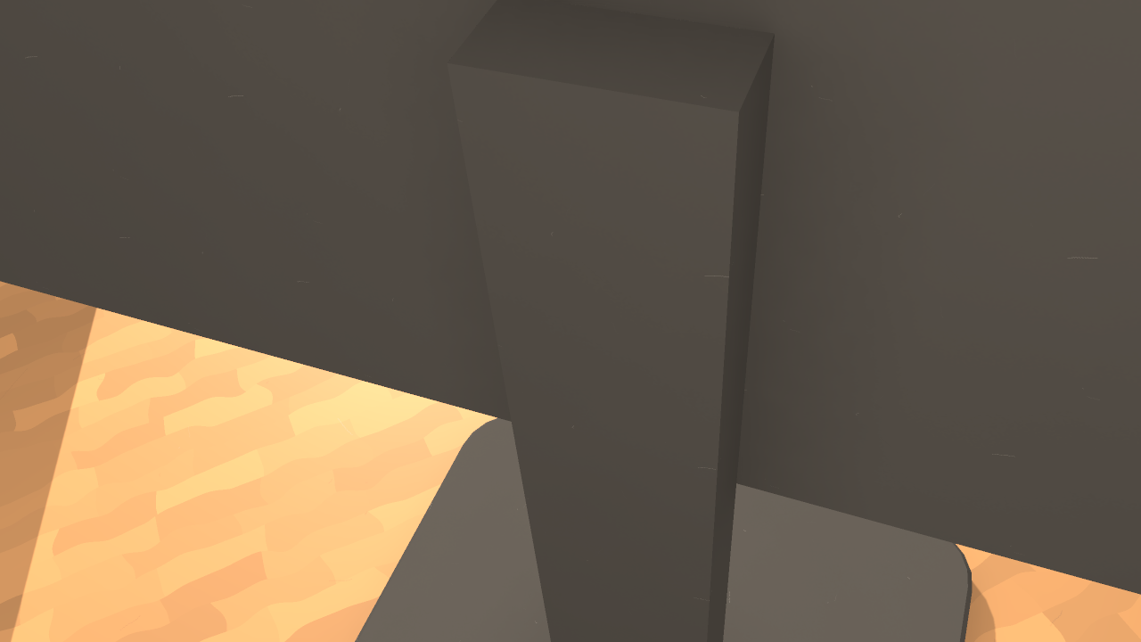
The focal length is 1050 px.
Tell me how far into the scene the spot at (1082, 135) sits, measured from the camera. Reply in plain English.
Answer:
18.6 centimeters or so.
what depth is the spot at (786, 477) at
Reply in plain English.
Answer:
Depth: 29.0 centimeters.
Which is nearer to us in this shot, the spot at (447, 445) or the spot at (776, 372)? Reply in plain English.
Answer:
The spot at (776, 372), it seems.
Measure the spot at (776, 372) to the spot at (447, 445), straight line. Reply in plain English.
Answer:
The distance is about 25.0 centimeters.
